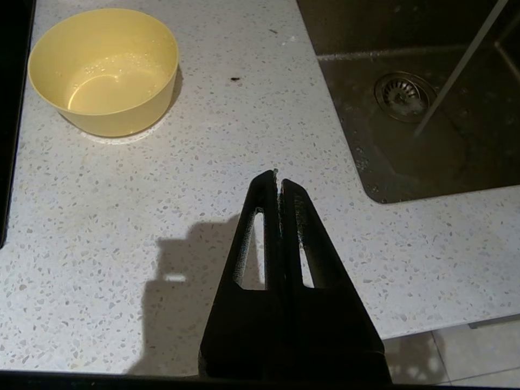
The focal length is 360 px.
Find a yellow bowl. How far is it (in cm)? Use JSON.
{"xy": [103, 71], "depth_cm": 34.8}
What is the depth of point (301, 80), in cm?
35.5
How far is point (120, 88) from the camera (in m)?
0.342
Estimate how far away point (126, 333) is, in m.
0.249
